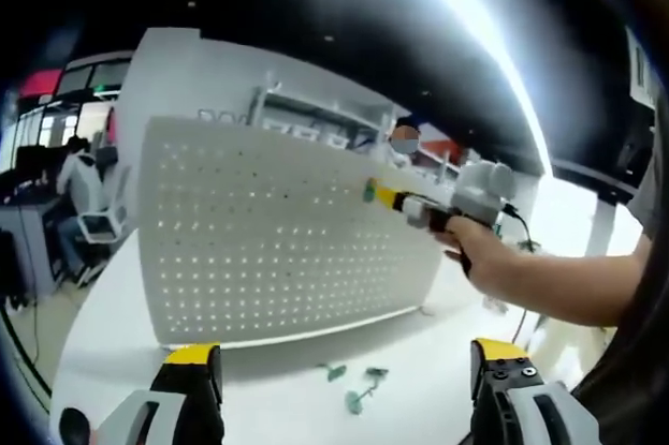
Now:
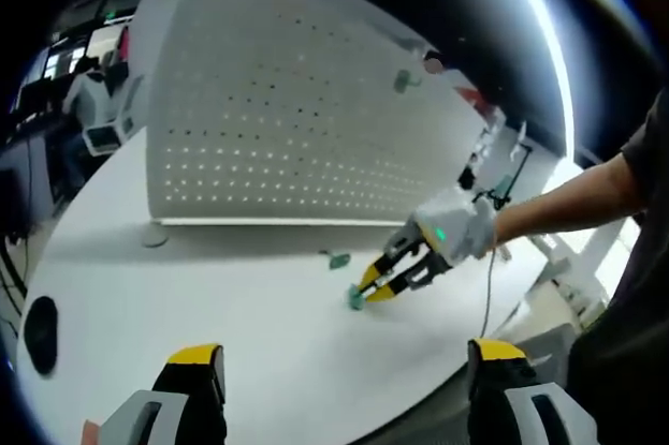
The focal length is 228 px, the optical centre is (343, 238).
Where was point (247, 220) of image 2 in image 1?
[247, 341]
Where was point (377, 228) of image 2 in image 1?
[370, 327]
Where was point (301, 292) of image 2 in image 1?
[305, 405]
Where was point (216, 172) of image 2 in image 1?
[212, 306]
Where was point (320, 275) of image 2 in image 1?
[319, 388]
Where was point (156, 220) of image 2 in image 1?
[163, 346]
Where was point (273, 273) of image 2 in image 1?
[278, 392]
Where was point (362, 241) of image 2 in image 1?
[356, 347]
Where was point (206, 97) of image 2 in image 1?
[189, 242]
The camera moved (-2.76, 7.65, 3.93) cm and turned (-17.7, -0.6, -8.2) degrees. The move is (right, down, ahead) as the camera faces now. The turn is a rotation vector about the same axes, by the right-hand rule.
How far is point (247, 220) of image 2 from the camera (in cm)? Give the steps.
Match in image 1: (247, 341)
Lens distortion: too large to triangulate
Depth by eye ≈ 37.1 cm
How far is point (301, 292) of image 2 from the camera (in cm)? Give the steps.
Match in image 1: (305, 405)
Lens distortion: too large to triangulate
Depth by eye ≈ 30.2 cm
